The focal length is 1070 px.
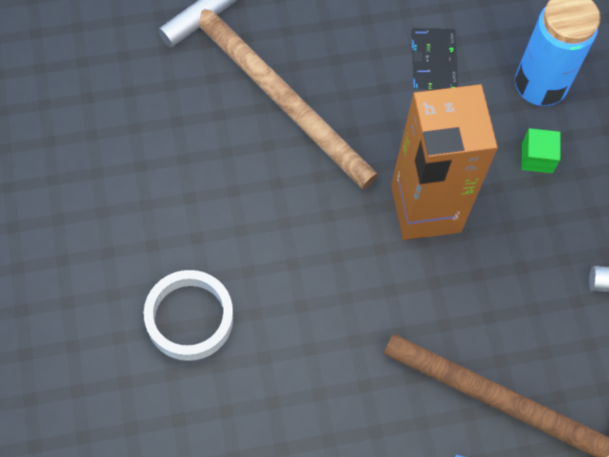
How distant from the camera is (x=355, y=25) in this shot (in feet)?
4.340

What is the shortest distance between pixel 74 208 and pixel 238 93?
9.40 inches

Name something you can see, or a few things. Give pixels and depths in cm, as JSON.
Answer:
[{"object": "hammer", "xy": [267, 82], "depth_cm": 126.0}, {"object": "box", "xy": [442, 161], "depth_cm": 103.3}, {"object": "card", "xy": [434, 58], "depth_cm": 130.7}]

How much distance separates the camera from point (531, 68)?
1231mm

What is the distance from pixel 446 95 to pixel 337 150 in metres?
0.213

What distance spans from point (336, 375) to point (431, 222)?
7.74 inches

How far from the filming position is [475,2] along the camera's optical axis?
4.401 ft

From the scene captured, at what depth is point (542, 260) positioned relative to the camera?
3.967 feet

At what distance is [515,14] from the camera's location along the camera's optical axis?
4.383 ft

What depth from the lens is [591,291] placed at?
1.197 m

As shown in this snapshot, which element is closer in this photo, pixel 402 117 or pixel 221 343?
pixel 221 343

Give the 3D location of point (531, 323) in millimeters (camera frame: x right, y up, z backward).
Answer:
(249, -104, -1180)

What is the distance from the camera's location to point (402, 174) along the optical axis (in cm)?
115.8

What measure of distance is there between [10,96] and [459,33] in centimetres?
54.9

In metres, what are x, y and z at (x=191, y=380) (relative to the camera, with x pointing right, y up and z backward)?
(-0.120, -0.163, -1.143)

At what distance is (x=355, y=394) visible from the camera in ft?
3.749
